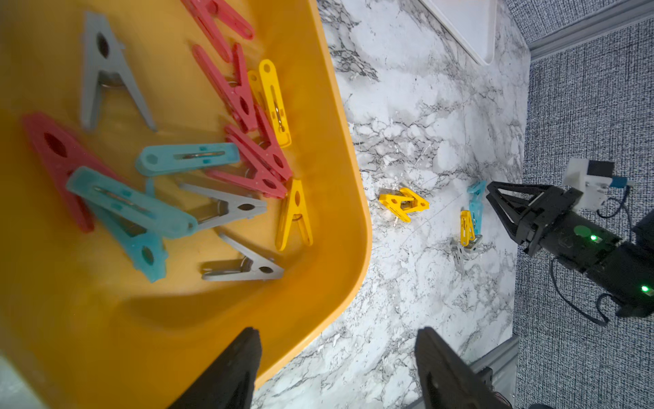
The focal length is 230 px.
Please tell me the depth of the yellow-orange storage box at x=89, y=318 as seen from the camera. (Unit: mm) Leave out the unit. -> 108
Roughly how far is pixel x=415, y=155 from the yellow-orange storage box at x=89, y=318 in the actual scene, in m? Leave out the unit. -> 0.316
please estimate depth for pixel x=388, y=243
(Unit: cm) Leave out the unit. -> 27.3
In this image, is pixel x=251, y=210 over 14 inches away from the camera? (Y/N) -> N
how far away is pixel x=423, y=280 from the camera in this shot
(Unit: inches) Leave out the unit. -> 12.6
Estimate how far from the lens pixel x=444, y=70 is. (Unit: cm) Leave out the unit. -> 33.4
